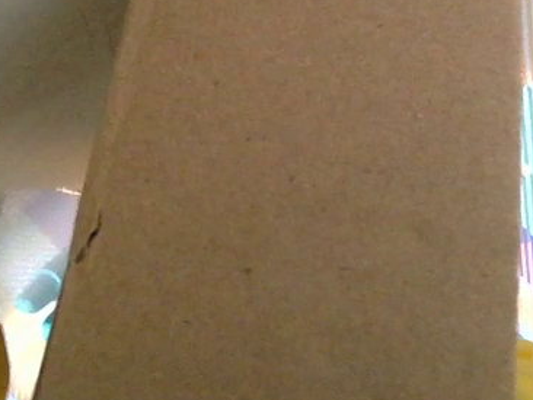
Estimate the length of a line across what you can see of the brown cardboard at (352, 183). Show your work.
True size ≈ 5.0 cm
Edges: (88, 178), (517, 187)
Apparent size = √((517 − 88)² + (187 − 178)²) = 429 px
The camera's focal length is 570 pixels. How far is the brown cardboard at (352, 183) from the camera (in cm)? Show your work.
Depth = focal length × true size / apparent size = 570 × 5.0 / 429 = 6.6 cm
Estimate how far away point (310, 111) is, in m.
0.07
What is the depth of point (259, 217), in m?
0.06
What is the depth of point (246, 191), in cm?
6.4
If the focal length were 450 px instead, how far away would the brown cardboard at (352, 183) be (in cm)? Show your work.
Depth = focal length × true size / apparent size = 450 × 5.0 / 429 = 5.2 cm
